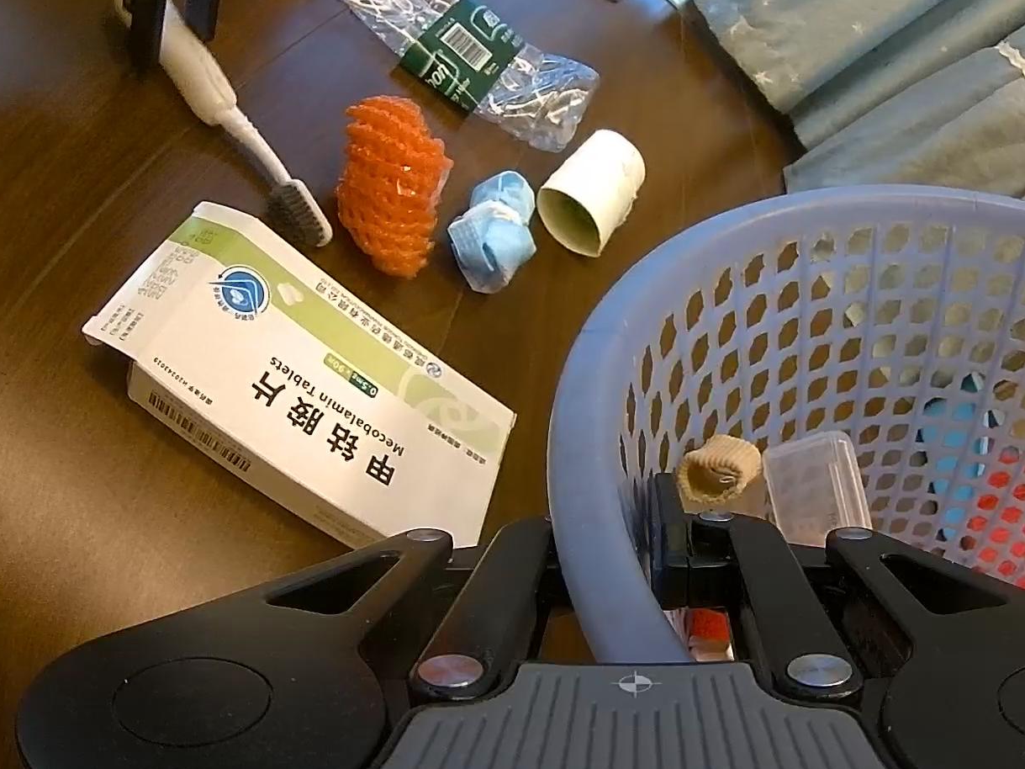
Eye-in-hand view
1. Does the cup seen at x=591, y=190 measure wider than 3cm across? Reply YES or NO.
YES
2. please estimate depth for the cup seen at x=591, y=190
Close to 38.7cm.
